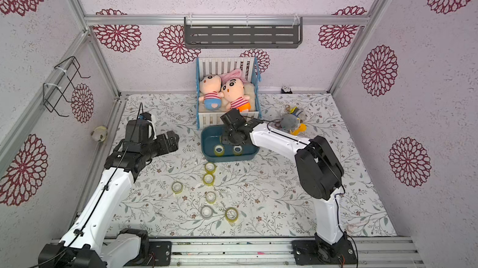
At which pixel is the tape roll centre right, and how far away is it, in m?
(218, 150), 1.004 m
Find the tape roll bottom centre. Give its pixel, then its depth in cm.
(231, 214), 83.9 cm
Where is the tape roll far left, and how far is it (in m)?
(177, 187), 0.905 m
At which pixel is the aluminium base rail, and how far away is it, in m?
(228, 255), 0.765 m
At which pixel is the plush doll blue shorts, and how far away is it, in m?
(210, 86), 1.084 m
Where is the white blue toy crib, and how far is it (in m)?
(249, 66), 1.144 m
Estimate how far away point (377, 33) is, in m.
0.95
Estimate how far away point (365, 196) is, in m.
0.89
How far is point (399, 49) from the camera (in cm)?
82.6
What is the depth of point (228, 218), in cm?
82.2
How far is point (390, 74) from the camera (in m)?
0.88
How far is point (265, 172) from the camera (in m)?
0.95
